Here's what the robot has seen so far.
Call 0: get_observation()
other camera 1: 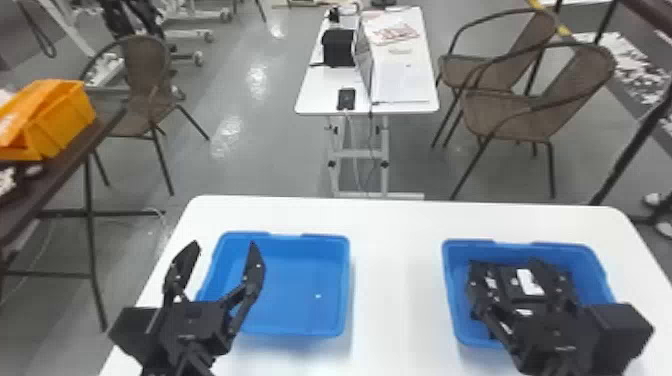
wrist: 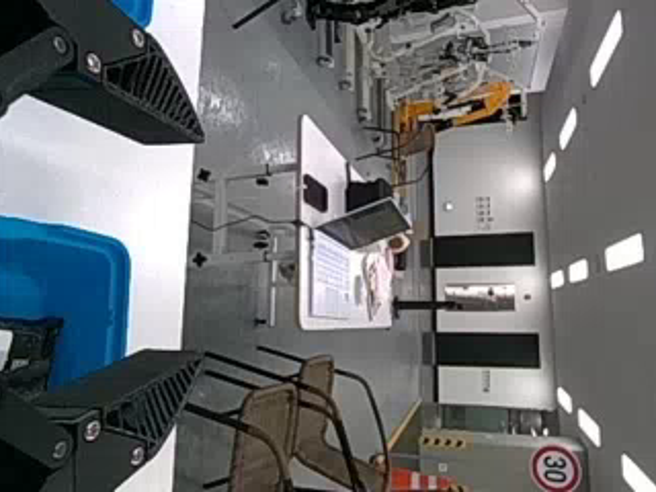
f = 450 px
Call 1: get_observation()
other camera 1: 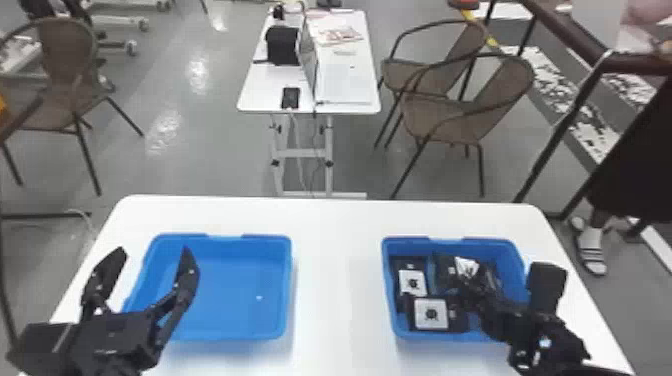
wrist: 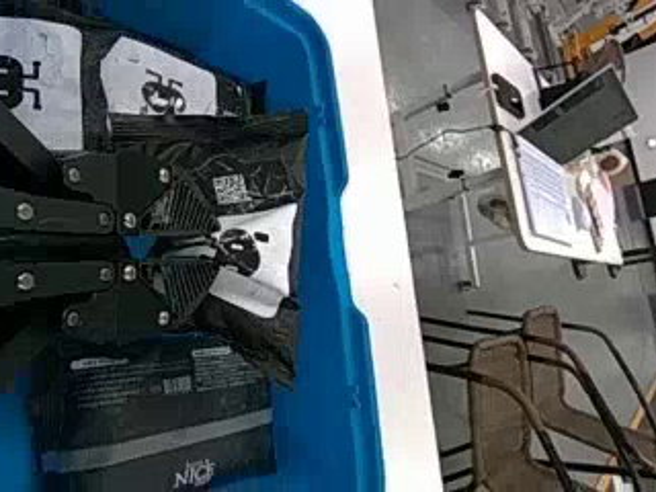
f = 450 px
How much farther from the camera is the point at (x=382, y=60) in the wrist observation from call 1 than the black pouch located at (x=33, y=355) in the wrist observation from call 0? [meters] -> 1.69 m
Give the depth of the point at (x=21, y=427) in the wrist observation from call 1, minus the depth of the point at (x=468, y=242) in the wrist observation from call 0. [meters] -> -7.96 m
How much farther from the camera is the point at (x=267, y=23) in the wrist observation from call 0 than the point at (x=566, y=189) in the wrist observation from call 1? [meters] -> 1.40 m
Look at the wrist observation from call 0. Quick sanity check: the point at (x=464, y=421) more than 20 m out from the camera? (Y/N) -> N
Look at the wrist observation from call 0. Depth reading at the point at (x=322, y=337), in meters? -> 3.29 m
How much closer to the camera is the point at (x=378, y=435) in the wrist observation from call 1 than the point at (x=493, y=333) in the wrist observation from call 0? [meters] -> 7.79 m
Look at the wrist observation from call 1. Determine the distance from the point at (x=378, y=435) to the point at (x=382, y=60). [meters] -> 2.08 m
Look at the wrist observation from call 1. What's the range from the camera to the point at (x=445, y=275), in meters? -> 2.07 m
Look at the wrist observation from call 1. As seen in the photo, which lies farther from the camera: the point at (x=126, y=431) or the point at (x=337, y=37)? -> the point at (x=337, y=37)
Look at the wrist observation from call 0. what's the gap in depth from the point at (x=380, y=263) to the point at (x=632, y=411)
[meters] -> 2.11 m
